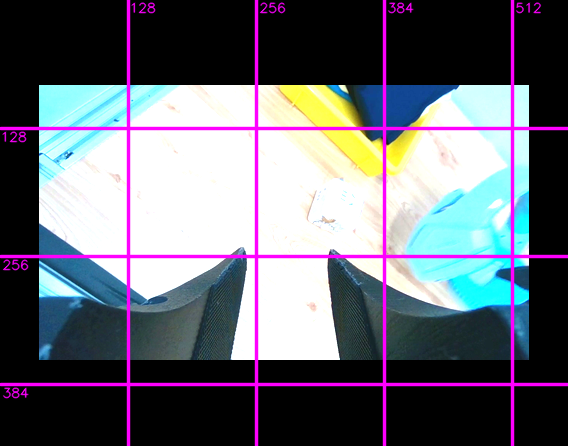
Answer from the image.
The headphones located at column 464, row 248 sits 270 millimeters from the gripper's fingertips.
